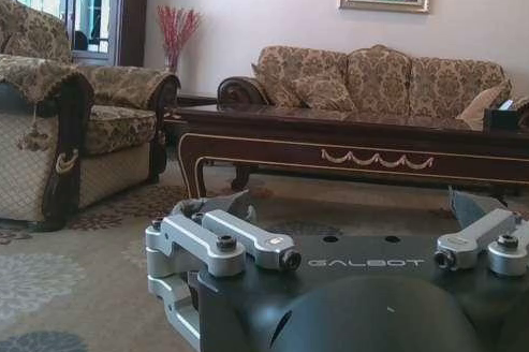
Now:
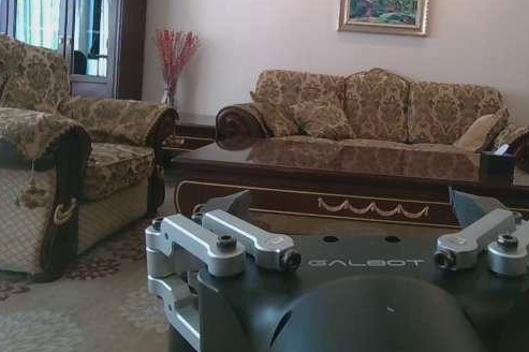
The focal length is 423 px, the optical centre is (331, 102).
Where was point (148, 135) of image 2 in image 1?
[150, 99]
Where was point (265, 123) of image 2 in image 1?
[267, 95]
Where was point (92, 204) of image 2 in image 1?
[94, 160]
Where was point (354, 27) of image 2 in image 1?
[356, 4]
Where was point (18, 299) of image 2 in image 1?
[21, 244]
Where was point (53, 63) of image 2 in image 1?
[54, 28]
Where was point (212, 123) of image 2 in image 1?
[214, 95]
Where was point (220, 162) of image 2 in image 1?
[222, 116]
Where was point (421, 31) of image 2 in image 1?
[422, 8]
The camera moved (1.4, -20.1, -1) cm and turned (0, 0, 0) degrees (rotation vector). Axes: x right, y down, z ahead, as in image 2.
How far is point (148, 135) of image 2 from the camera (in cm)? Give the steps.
Match in image 1: (150, 99)
Lens distortion: small
Without the rotation = (150, 99) rotated by (0, 0, 0) degrees = (150, 99)
Shift in y = 99 - 135 = -36 px
Pixels from centre = 99 - 102 = -3 px
Depth = (focal length × move down - pixels from centre × move ahead) / shift = (423 × (-20.1) - (-3) × (-1)) / (-36) = (-8502.3 - 3) / (-36) = -8505.3 / (-36) = 236.3 cm
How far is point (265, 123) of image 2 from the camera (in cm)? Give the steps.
Match in image 1: (267, 95)
Lens distortion: small
Without the rotation = (267, 95) rotated by (0, 0, 0) degrees = (267, 95)
Shift in y = 95 - 123 = -28 px
Pixels from centre = 95 - 102 = -7 px
Depth = (focal length × move down - pixels from centre × move ahead) / shift = (423 × (-20.1) - (-7) × (-1)) / (-28) = (-8502.3 - 7) / (-28) = -8509.3 / (-28) = 303.9 cm
